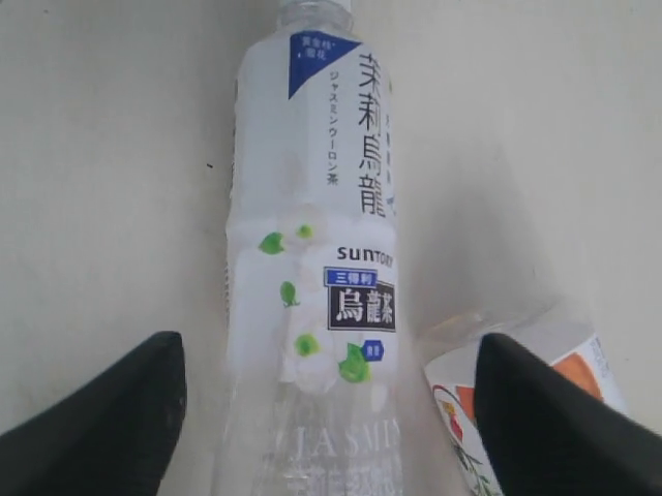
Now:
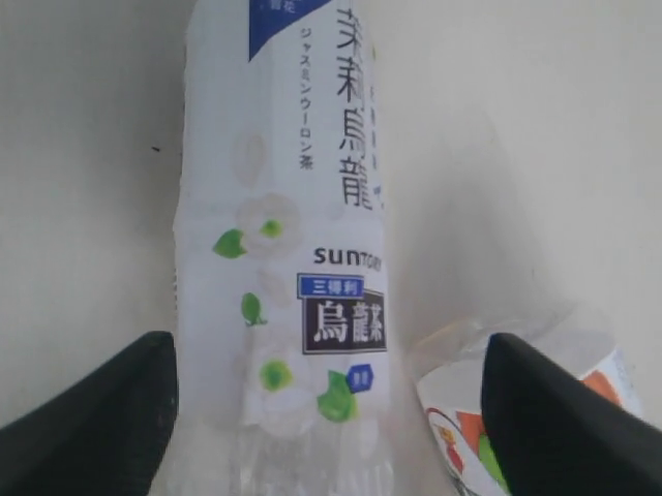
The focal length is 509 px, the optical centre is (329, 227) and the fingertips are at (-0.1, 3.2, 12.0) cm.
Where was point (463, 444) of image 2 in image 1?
[463, 416]
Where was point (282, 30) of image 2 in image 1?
[315, 74]
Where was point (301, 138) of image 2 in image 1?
[329, 160]
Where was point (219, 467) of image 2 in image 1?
[263, 413]
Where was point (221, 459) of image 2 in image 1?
[265, 407]
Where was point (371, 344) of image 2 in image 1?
[382, 325]
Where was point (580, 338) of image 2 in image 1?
[564, 327]
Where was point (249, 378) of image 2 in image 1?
[286, 346]
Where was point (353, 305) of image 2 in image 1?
[367, 292]
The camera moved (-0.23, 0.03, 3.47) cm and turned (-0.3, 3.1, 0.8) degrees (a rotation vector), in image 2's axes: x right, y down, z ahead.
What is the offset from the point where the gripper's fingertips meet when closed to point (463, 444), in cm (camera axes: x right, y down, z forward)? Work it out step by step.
Same point in image 1: (463, 416)
Lens distortion: small
With the camera's turn undone = (463, 416) rotated by (0.3, -3.1, -0.8) degrees = (436, 409)
Disparity in y = 409 - 444 = -35 px
Pixels from centre = 409 - 227 = 182 px
Depth = (focal length * move down - pixels from centre * move ahead) / disparity = (509 * 0.03 - 182 * 3.47) / (-35) = (15.27 - 631.54) / (-35) = -616.27 / (-35) = 17.6 cm
Right of the camera = (x - centre x) * depth / focal length = (463 - 329) * 17.6 / 509 = 4.6 cm
Down from the camera = (y - centre y) * depth / focal length = (444 - 227) * 17.6 / 509 = 7.5 cm
Offset = (right, down, depth) - fingertips = (4.6, 7.5, 17.6) - (-0.1, 3.2, 12.0) = (4.7, 4.3, 5.6) cm
Would closing now pinch that exact spot? no
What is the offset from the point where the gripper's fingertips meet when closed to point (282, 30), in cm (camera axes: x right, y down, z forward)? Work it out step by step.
Same point in image 1: (315, 74)
Lens distortion: small
With the camera's turn undone = (315, 74) rotated by (0.3, -3.1, -0.8) degrees = (285, 71)
Disparity in y = 71 - 30 = 41 px
Pixels from centre = 71 - 227 = -156 px
Depth = (focal length * move down - pixels from centre * move ahead) / disparity = (509 * 0.03 - (-156) * 3.47) / 41 = (15.27 - (-541.32)) / 41 = 556.59 / 41 = 13.6 cm
Right of the camera = (x - centre x) * depth / focal length = (282 - 329) * 13.6 / 509 = -1.3 cm
Down from the camera = (y - centre y) * depth / focal length = (30 - 227) * 13.6 / 509 = -5.3 cm
Offset = (right, down, depth) - fingertips = (-1.3, -5.3, 13.6) - (-0.1, 3.2, 12.0) = (-1.2, -8.5, 1.6) cm
Would closing now pinch that exact spot? no
